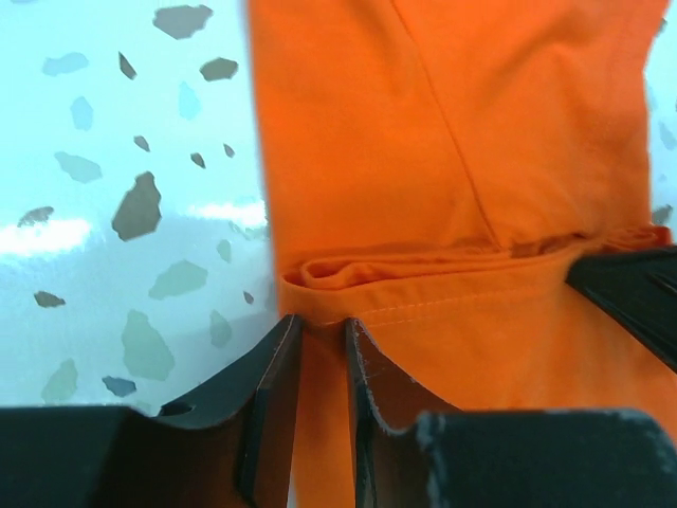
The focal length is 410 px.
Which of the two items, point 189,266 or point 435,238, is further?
point 435,238

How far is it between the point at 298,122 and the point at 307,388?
105 mm

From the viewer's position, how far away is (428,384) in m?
0.179

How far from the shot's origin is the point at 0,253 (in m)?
0.133

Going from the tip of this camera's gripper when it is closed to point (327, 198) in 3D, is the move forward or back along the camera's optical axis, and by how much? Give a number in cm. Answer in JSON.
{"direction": "forward", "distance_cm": 1.9}

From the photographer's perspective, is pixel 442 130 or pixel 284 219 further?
pixel 442 130

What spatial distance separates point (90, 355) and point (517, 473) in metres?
0.152

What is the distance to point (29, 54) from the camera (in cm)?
13.4

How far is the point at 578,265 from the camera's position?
0.197 m

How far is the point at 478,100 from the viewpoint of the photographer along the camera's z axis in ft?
0.626

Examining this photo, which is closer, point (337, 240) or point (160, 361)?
point (160, 361)

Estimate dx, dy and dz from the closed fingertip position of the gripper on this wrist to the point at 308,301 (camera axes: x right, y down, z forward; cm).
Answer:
(-0.6, -0.8, 0.9)

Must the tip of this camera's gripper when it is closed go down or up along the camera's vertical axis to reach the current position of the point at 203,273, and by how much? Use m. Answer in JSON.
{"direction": "up", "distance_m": 0.018}

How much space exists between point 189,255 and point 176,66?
69 mm

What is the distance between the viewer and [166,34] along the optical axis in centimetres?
14.7

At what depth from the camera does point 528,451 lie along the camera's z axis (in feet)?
0.105

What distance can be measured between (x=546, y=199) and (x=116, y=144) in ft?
0.615

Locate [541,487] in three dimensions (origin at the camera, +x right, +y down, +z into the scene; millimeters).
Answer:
(14, 17, 30)

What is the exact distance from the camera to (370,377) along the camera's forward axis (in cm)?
9.0

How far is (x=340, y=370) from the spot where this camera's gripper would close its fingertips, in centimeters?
2.7

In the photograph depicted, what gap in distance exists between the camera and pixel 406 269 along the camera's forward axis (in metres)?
0.174

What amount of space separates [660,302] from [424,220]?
10.2 centimetres

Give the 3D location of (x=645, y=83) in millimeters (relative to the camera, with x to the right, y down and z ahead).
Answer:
(169, -98, 229)

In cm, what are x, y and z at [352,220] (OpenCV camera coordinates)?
(0.3, -1.5, 17.2)

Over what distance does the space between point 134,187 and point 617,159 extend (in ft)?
0.764
